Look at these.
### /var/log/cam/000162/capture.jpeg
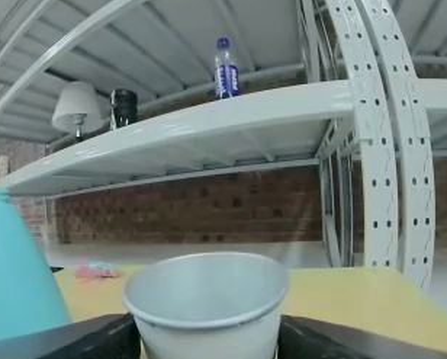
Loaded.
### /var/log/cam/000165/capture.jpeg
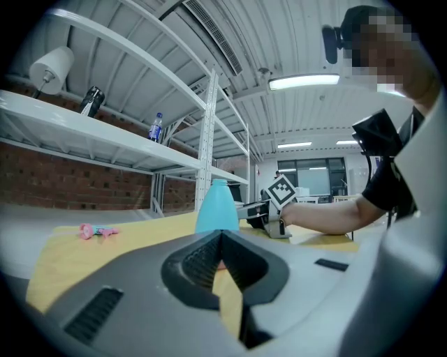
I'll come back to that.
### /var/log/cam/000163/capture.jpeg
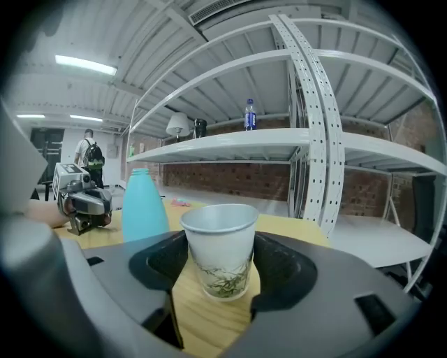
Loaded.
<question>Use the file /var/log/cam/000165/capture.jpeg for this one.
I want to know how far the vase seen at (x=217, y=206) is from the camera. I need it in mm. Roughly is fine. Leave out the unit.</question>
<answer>157</answer>
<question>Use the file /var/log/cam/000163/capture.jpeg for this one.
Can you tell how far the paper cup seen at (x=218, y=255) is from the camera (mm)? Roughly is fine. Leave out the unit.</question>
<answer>68</answer>
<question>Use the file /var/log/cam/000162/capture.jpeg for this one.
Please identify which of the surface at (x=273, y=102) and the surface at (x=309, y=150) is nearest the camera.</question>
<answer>surface at (x=273, y=102)</answer>
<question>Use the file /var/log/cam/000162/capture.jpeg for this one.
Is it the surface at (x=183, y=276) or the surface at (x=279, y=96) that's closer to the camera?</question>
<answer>surface at (x=183, y=276)</answer>
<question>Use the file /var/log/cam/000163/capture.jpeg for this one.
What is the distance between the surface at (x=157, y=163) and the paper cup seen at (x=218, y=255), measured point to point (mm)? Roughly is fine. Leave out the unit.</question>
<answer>2203</answer>
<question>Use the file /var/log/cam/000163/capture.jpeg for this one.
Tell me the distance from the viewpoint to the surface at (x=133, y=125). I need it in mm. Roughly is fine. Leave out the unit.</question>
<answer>2951</answer>
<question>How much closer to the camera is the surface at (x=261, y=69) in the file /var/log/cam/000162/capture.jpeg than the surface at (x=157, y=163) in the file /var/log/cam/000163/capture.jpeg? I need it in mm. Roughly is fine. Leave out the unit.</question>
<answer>924</answer>
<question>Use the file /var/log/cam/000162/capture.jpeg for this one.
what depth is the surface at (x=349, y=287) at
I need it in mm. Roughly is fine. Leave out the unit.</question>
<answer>233</answer>
